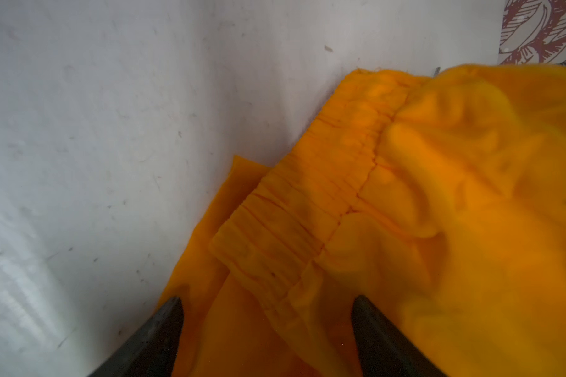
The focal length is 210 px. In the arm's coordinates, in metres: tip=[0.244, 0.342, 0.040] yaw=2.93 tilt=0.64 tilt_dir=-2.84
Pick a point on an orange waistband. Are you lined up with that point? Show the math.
Orange waistband: pixel (294, 221)
Where the gripper would land if lowered vertically: (266, 306)
Offset right in the picture ≈ 0.016 m
Offset up in the picture ≈ 0.033 m
Picture right, in the arm's axes = (cos(yaw), sin(yaw)) = (cos(2.93), sin(2.93)) = (-0.978, 0.210)
Picture up, in the arm's axes = (-sin(yaw), cos(yaw)) = (-0.210, -0.978)
Move = offset right · picture right + offset up · picture up = 0.016 · (-0.978, 0.210) + 0.033 · (-0.210, -0.978) = (-0.023, -0.029) m
Goal = tip + move = (0.244, 0.342) + (-0.023, -0.029) = (0.221, 0.313) m
Length of the move = √((-0.023)² + (-0.029)²) = 0.037 m
Lined up (within 0.02 m)? 0.037 ≥ 0.02, so no
